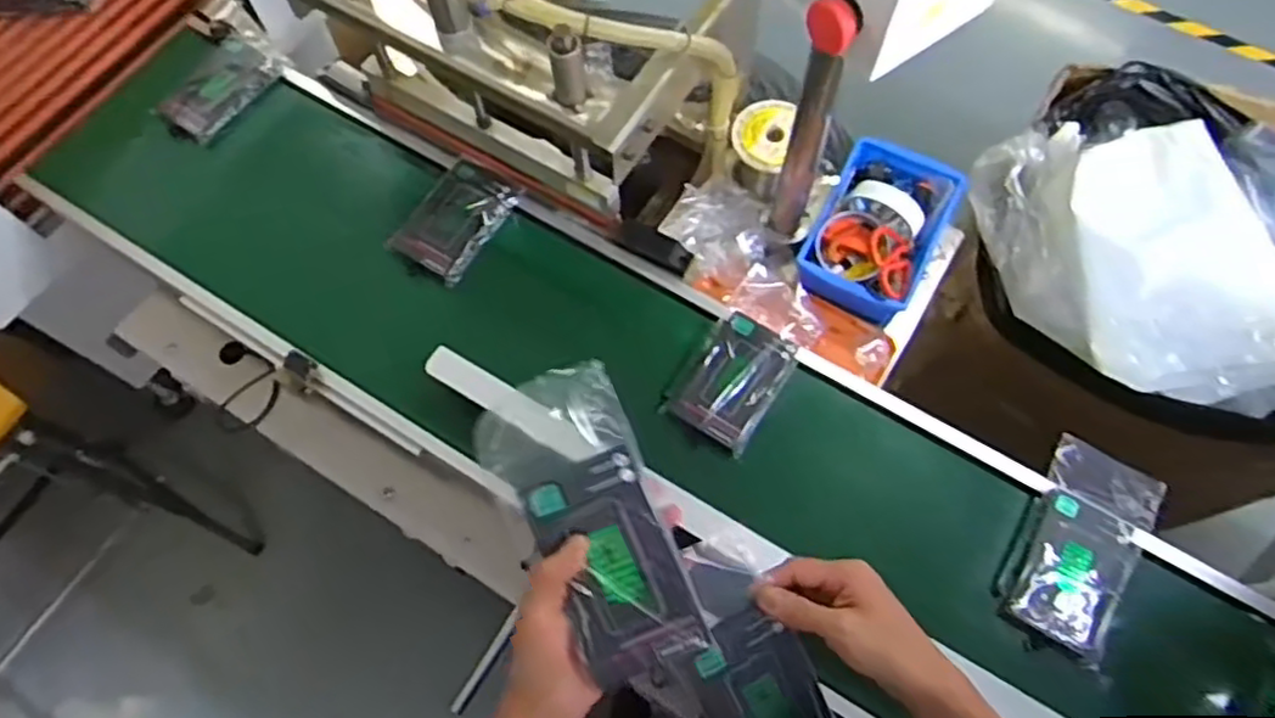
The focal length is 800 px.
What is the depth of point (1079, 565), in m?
0.743
